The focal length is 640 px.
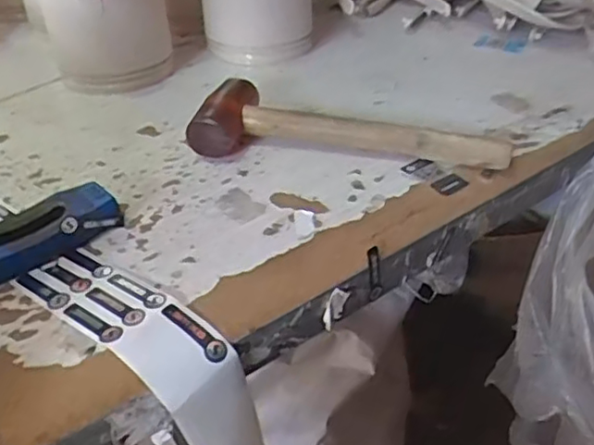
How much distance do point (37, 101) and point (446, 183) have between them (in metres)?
0.474

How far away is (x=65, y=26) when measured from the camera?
703mm

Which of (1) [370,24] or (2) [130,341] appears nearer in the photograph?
(2) [130,341]

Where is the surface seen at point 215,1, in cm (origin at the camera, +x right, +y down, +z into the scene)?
(-10.1, -27.2, 79.5)

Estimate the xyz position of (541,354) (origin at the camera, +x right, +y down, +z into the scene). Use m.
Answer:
(0.234, 0.126, 0.612)

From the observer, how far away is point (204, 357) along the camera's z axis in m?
0.427

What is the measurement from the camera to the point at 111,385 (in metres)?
0.400

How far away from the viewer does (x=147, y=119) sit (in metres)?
0.688

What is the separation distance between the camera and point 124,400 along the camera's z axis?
1.316 ft

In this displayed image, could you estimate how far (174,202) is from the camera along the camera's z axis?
564 mm

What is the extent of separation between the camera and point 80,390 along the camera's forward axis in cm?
39.6

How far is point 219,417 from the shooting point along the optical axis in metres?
0.451

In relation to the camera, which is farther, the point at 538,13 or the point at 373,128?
the point at 538,13

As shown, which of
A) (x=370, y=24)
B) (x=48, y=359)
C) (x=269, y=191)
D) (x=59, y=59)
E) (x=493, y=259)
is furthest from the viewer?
(x=493, y=259)

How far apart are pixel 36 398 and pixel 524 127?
508 mm

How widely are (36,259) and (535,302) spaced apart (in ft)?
1.561

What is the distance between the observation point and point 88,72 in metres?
0.748

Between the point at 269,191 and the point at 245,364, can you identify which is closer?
the point at 245,364

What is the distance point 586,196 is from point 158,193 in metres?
0.423

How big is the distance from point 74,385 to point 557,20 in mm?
748

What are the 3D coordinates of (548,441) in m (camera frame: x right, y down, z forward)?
(0.242, 0.211, 0.615)

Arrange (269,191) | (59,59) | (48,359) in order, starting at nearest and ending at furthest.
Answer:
(48,359)
(269,191)
(59,59)

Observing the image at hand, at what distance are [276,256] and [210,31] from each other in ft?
1.476
